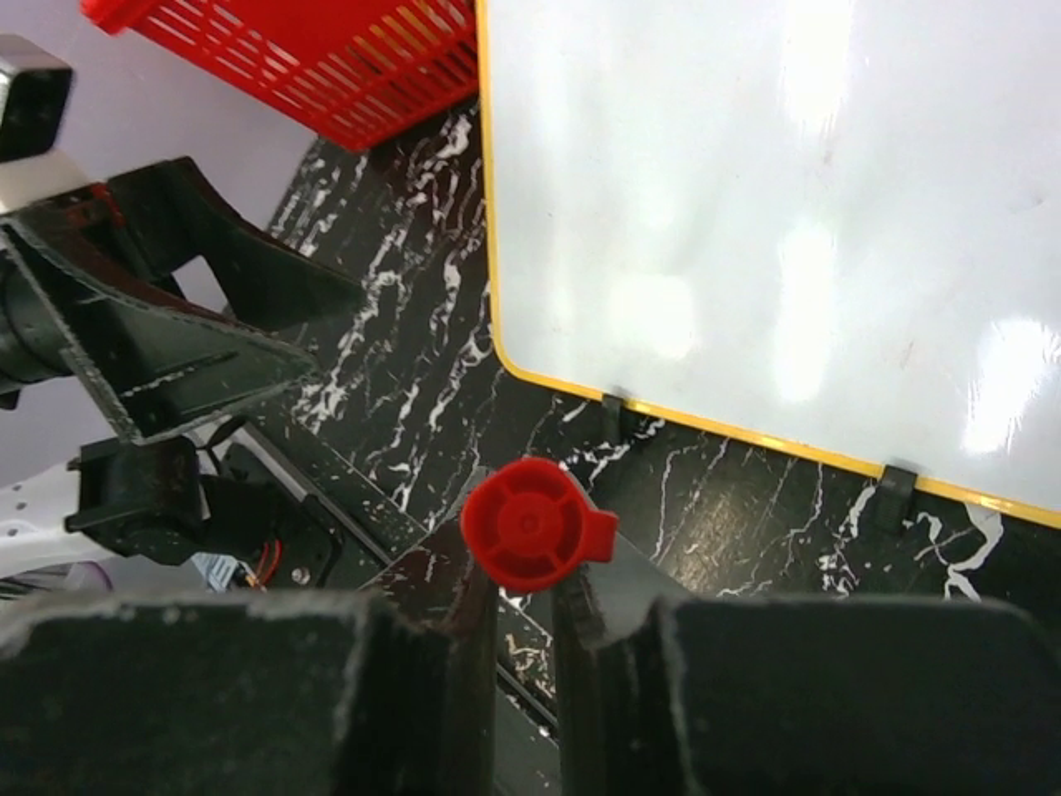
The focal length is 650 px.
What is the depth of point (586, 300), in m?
0.372
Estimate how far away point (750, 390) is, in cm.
31.9
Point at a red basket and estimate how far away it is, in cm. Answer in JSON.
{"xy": [358, 70], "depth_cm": 53.7}
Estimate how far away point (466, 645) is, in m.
0.061
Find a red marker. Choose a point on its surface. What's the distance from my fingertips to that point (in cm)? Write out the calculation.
Where the fingertips would meet: pixel (529, 489), depth: about 14.9 cm
Red marker: pixel (532, 526), depth: about 9.1 cm
Forward = object depth - fingertip depth = 9.1 - 14.9 = -5.8 cm
Right of the fingertips: about 0.1 cm
Down from the fingertips: about -0.2 cm
Total distance = sqrt(forward^2 + right^2 + down^2) = sqrt((-5.8)^2 + 0.1^2 + (-0.2)^2) = 5.8 cm
